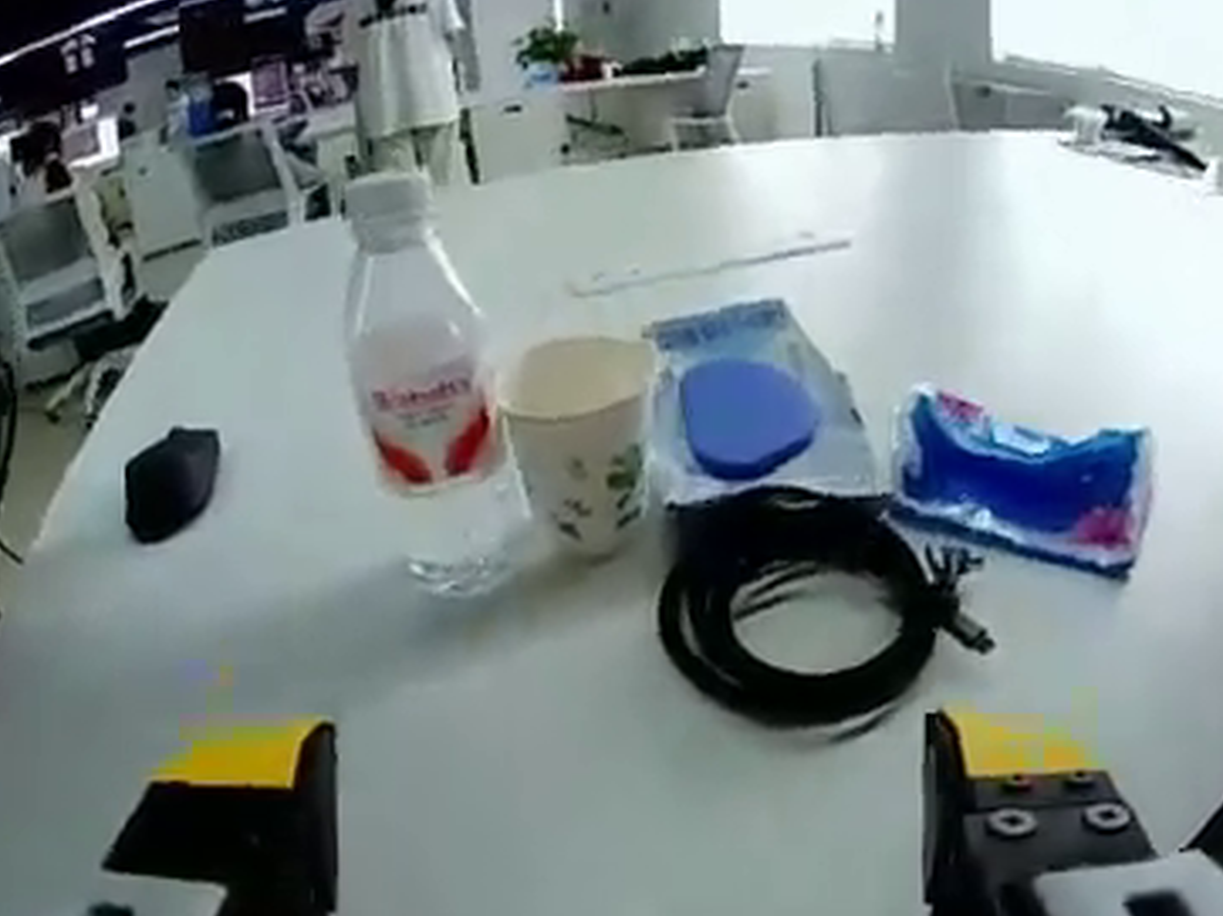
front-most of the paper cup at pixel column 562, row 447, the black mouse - The paper cup
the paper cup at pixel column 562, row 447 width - 2.1 inches
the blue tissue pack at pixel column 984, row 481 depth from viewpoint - 12.7 inches
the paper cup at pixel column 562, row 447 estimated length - 3.8 inches
